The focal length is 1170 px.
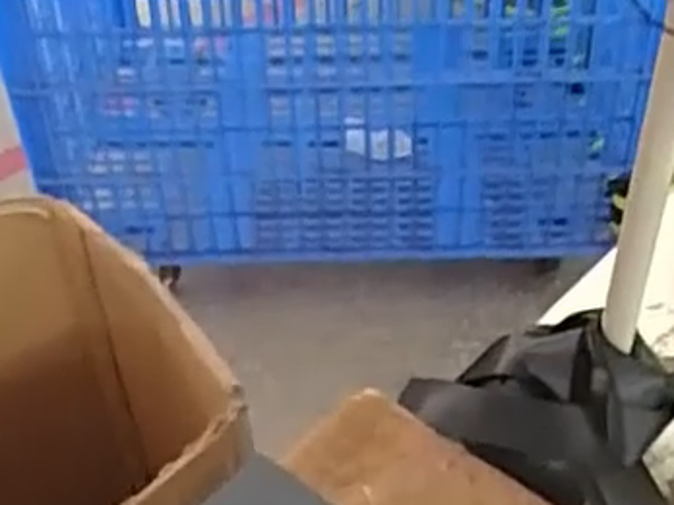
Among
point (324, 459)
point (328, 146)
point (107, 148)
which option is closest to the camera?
point (324, 459)

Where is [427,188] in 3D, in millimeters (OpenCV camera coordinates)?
(125, -89, 1620)

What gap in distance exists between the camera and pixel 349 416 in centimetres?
60.3

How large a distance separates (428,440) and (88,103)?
46.17 inches

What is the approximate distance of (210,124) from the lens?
1845 mm

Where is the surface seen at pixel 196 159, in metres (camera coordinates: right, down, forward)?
(-0.225, -0.150, 1.873)

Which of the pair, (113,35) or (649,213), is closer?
(649,213)

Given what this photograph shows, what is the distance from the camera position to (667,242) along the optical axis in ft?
2.262

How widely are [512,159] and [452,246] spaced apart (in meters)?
0.151

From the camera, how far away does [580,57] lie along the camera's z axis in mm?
1457

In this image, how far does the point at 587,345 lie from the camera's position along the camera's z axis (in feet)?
1.852

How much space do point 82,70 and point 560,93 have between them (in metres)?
0.644

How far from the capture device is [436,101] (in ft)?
5.220

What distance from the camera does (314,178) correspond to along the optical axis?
1697 mm

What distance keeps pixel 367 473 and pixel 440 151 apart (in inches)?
40.70

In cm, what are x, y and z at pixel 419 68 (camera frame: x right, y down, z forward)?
(10.9, -24.5, 154.6)

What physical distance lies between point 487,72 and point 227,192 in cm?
42.5

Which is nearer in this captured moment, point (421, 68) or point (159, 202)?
point (421, 68)

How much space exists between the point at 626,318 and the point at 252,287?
1.488 metres

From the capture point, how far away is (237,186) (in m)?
1.688

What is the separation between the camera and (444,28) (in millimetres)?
1435

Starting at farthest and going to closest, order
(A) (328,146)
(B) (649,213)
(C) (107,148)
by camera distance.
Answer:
1. (C) (107,148)
2. (A) (328,146)
3. (B) (649,213)
